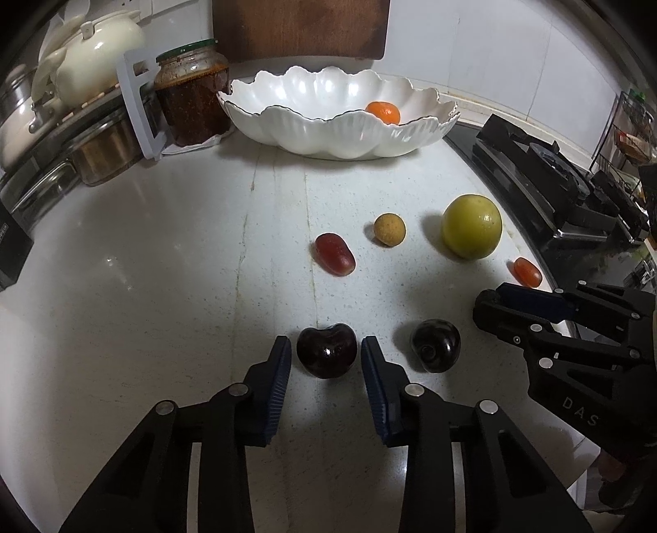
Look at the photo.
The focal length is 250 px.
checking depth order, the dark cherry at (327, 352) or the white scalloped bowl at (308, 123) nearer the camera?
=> The dark cherry.
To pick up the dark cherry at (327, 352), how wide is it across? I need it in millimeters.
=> 28 mm.
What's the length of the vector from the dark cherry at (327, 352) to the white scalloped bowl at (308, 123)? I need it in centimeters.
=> 16.3 cm.
